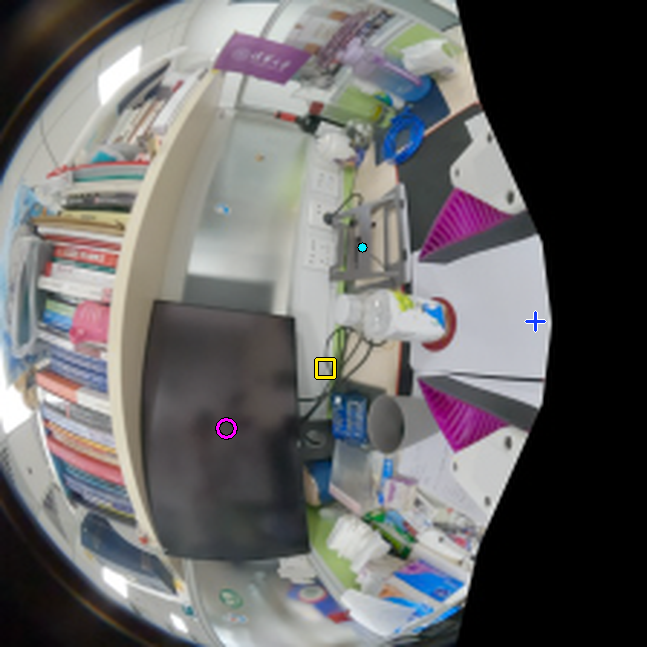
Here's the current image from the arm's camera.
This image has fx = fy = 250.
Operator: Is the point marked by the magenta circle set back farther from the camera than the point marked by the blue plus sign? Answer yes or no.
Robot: yes
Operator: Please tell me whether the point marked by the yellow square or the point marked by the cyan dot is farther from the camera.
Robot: the point marked by the yellow square
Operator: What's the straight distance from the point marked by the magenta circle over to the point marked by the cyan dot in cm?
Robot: 47.2 cm
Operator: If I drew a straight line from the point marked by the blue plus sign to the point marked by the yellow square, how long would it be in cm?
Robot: 51.2 cm
